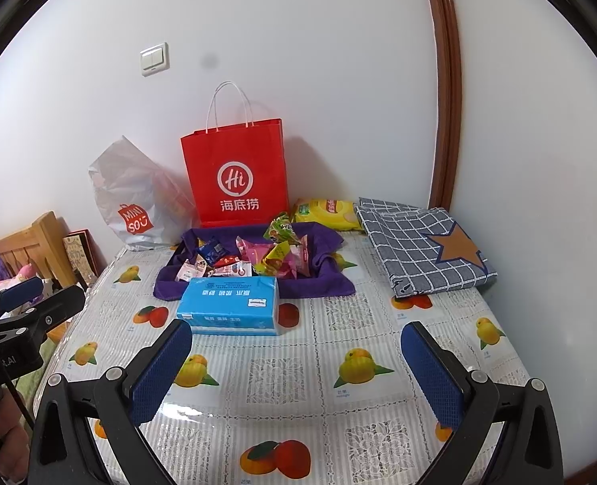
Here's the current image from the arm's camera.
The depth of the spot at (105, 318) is 38 cm.
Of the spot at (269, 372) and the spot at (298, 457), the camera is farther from the spot at (269, 372).
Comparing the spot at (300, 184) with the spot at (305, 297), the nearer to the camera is the spot at (305, 297).
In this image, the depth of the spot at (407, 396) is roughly 26 cm.
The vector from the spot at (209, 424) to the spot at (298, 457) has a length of 12 cm.
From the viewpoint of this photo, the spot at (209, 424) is 24 cm away.
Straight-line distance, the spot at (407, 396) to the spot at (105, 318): 57 cm.
